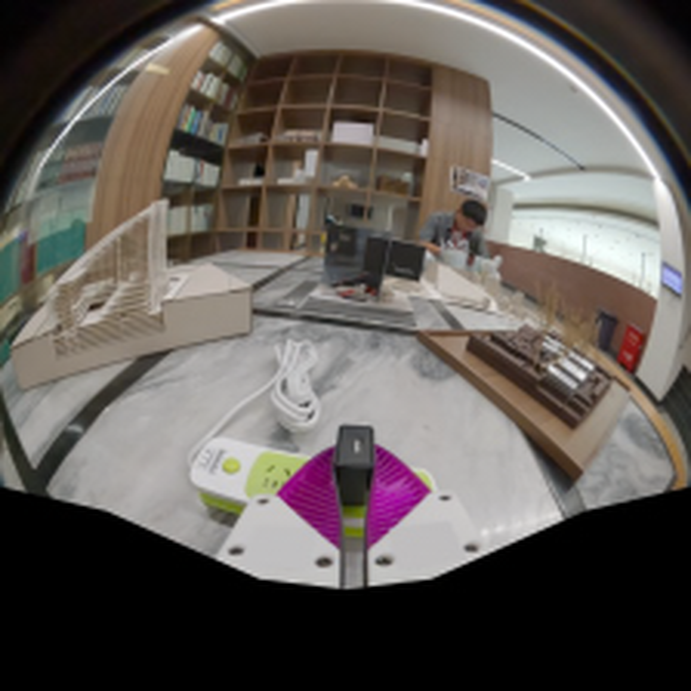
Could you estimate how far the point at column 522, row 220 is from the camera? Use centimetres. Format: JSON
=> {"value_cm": 594.5}
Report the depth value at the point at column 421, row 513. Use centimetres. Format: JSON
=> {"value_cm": 8.3}
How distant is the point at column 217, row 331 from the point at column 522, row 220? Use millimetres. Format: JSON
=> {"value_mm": 8488}
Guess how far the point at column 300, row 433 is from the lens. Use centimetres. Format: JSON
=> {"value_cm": 27.6}
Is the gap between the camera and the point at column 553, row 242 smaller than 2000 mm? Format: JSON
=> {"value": false}
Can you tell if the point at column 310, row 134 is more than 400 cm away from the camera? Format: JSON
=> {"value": false}
